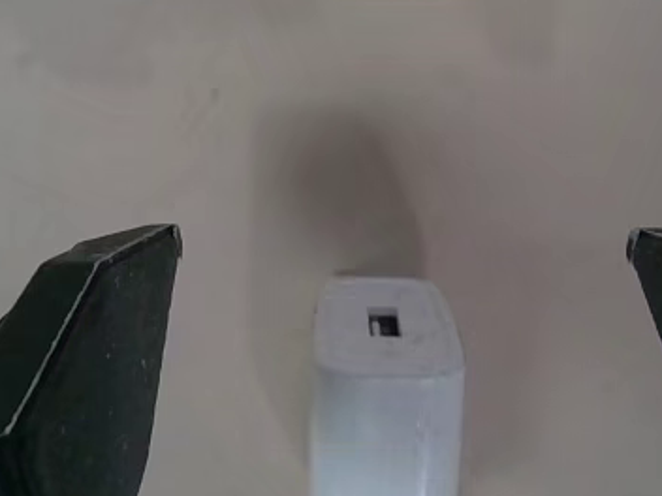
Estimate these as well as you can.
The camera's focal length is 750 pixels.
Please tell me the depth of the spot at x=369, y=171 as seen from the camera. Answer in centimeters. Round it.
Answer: 14 cm.
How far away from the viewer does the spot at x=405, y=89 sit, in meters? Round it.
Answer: 0.13 m.
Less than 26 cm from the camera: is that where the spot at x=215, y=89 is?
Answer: Yes.
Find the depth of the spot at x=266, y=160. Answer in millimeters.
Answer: 134 mm.
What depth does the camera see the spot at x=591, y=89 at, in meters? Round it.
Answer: 0.13 m.
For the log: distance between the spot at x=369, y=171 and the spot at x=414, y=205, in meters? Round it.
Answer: 0.01 m.
